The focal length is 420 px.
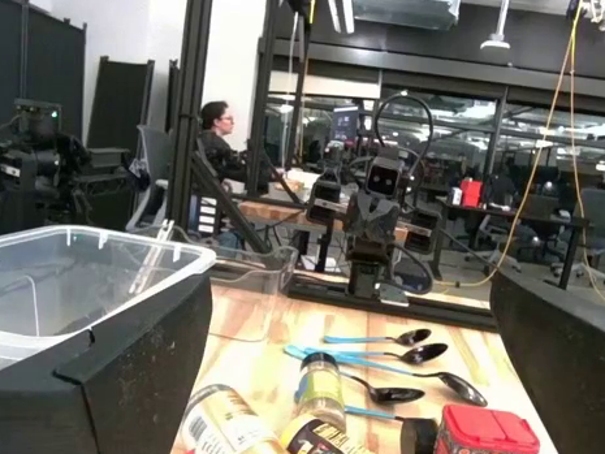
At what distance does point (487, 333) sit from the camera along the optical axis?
73.1 cm

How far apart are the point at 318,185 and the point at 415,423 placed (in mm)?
342

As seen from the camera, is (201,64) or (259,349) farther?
(201,64)

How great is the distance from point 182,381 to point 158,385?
0.011m

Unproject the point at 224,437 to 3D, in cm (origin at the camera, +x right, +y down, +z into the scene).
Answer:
(-5.7, 15.6, 31.5)

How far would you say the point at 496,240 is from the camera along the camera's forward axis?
15.571ft

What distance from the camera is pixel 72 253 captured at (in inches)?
18.14

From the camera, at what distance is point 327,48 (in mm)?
4663

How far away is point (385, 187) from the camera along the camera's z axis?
2.005ft

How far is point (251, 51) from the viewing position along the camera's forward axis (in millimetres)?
2935

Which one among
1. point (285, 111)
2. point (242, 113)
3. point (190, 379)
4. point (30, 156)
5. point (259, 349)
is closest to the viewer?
point (190, 379)

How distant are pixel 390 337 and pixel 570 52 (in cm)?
492.5

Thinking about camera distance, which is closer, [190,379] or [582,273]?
[190,379]

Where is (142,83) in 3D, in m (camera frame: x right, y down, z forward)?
(-1.290, -1.157, 3.470)

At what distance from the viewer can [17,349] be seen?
23.0cm

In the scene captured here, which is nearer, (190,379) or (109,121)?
(190,379)

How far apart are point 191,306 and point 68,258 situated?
16.94 inches

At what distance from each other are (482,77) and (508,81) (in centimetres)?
27.6

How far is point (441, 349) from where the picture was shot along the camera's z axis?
59.6cm

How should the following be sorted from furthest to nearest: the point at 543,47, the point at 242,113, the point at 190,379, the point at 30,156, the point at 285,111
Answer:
the point at 543,47
the point at 285,111
the point at 242,113
the point at 30,156
the point at 190,379

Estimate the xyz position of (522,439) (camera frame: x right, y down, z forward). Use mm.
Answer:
(165, 159, 309)

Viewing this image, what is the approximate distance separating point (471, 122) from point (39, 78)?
403.5 cm

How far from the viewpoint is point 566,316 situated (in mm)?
78
